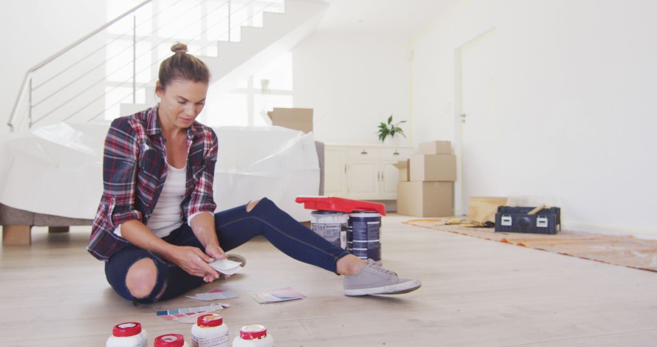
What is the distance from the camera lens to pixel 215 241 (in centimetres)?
132

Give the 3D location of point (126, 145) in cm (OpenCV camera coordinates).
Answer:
(-54, -7, 120)

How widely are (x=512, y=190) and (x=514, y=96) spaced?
2.74ft

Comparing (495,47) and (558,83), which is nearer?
(558,83)

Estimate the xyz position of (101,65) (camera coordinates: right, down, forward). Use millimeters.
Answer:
(-2561, -1220, 5113)

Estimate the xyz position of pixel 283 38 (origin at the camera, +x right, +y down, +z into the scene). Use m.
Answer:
(-0.50, -1.50, 5.04)

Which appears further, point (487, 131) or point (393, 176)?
point (393, 176)

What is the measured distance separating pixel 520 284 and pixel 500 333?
0.57 metres

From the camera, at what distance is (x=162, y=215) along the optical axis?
1382mm

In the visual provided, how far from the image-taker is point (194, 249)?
3.89 feet

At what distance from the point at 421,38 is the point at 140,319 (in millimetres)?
5530

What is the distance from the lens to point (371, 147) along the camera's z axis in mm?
5551

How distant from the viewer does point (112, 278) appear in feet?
4.00

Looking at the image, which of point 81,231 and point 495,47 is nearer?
point 81,231

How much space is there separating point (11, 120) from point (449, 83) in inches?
167

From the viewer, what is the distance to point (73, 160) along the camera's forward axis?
2428 mm

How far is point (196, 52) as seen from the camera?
5484mm

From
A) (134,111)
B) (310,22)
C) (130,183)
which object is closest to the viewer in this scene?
(130,183)

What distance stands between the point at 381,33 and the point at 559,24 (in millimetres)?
2923

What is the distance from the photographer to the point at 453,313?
117 centimetres

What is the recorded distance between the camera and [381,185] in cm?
557

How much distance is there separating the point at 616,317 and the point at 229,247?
111 cm

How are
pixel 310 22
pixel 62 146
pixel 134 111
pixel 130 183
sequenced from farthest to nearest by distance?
pixel 310 22, pixel 134 111, pixel 62 146, pixel 130 183
